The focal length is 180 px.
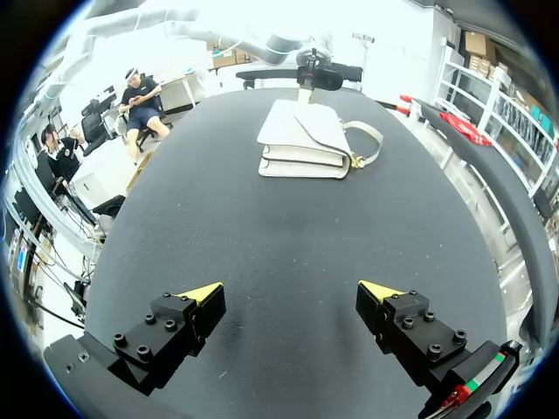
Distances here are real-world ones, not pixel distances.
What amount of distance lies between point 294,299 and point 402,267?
134mm

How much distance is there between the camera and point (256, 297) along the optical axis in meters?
0.169

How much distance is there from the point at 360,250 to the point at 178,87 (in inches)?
143.45

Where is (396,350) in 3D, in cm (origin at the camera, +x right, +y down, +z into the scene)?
(4.7, 5.9, 5.5)

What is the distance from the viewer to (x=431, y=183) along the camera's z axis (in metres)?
0.286

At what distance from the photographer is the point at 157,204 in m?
0.239

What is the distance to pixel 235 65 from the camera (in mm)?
1779

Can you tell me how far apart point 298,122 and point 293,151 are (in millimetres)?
63

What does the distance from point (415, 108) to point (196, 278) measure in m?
1.428

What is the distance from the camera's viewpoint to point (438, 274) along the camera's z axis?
17.8cm

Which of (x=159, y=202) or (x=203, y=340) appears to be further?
(x=159, y=202)

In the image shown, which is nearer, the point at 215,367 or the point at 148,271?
the point at 215,367

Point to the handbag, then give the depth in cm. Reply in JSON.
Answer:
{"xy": [301, 144], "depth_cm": 23.6}

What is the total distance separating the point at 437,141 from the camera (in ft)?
6.982

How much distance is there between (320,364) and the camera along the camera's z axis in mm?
129

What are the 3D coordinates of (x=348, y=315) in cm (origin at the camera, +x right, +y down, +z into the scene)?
(5.9, 9.8, 15.8)

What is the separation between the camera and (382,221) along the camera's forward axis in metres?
0.228

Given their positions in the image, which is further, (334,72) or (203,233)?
(334,72)
